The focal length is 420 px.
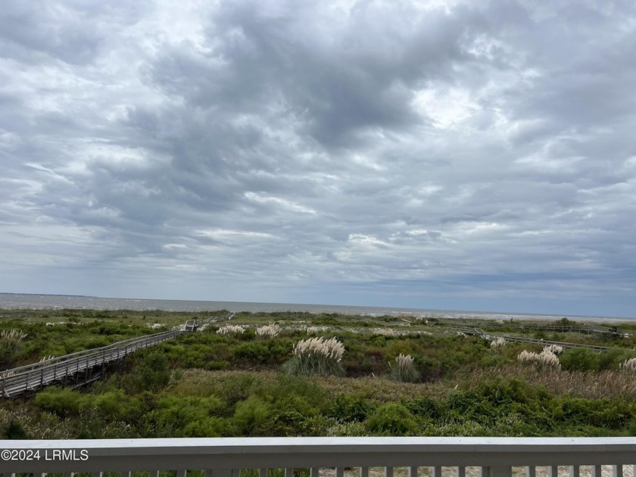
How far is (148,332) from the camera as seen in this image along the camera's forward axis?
3114 centimetres

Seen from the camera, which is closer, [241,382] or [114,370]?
[241,382]

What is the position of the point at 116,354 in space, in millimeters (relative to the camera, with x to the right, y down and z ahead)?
(-8537, 4936, 17719)

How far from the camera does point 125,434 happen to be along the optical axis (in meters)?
6.37

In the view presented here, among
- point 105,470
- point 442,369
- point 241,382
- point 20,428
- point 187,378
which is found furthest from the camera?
point 442,369

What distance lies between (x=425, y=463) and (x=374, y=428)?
5404mm

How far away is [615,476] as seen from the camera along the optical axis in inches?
87.4

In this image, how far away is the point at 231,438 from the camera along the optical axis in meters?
2.01

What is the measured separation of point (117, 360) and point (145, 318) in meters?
36.3

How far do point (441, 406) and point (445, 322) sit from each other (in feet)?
176

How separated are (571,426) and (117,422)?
8.09 metres

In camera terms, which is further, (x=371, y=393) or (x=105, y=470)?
(x=371, y=393)

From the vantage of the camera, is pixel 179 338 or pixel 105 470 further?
pixel 179 338

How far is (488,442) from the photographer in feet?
6.91

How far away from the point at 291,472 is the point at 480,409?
7512 millimetres

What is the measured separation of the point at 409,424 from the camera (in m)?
6.99

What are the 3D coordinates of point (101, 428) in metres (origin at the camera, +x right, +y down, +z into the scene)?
(-3.44, 3.01, 6.62)

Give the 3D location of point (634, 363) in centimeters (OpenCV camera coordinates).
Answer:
(1045, 411, 1377)

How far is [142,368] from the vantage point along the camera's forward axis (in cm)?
1133

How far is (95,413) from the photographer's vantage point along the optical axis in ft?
24.1

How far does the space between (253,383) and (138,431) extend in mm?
3545

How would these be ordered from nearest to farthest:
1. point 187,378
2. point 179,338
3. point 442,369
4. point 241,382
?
point 241,382 → point 187,378 → point 442,369 → point 179,338

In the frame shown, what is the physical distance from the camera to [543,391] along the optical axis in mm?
9375
